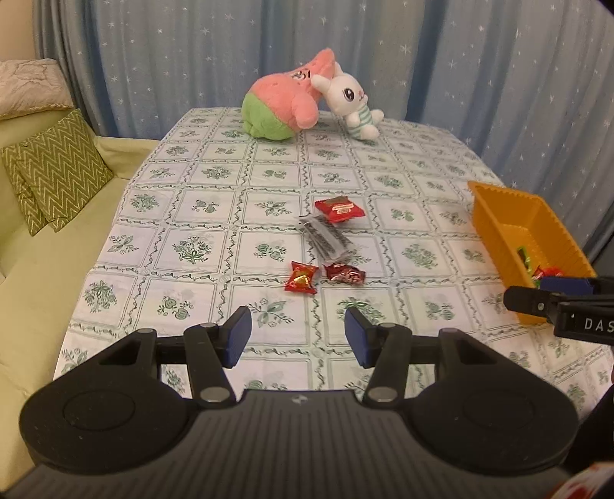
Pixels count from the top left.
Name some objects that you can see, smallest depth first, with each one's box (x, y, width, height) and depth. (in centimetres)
small red snack packet: [284, 261, 35, 33]; 31.1 cm
small red snack packet: [324, 263, 42, 21]; 32.2 cm
clear plastic packet: [298, 215, 59, 51]; 34.5 cm
small red snack packet: [315, 196, 50, 27]; 38.2 cm
orange plastic basket: [468, 182, 128, 142]; 44.1 cm
pink green plush toy: [242, 48, 93, 92]; 50.4 cm
white bunny plush toy: [310, 63, 74, 77]; 53.4 cm

